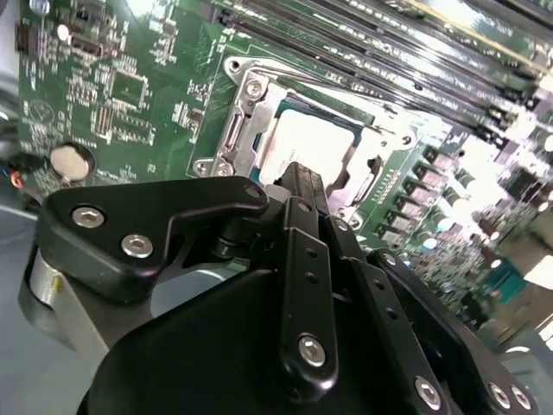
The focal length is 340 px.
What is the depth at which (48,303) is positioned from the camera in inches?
2.99

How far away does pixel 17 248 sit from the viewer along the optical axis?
179mm

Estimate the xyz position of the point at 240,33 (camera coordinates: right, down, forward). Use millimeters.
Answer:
(-16, -77, 154)

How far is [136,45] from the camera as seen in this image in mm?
157

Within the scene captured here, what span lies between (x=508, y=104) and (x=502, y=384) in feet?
0.436

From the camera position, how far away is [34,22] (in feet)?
0.502

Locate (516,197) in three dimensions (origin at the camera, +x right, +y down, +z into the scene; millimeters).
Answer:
(132, -4, 185)

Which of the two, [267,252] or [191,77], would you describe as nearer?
[267,252]

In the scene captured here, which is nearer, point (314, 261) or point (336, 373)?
point (336, 373)

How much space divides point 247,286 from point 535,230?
0.645 ft

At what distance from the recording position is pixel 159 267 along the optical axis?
71 mm

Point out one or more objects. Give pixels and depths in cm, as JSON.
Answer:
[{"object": "cpu", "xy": [311, 143], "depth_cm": 17.0}]

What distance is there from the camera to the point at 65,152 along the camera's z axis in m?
0.179

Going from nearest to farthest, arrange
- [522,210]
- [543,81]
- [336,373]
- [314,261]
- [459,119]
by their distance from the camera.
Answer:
1. [336,373]
2. [314,261]
3. [543,81]
4. [459,119]
5. [522,210]

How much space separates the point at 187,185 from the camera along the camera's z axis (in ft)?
0.327

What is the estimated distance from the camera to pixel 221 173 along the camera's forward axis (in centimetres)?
18.4

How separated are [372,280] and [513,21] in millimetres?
138

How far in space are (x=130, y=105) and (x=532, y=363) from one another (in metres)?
0.258
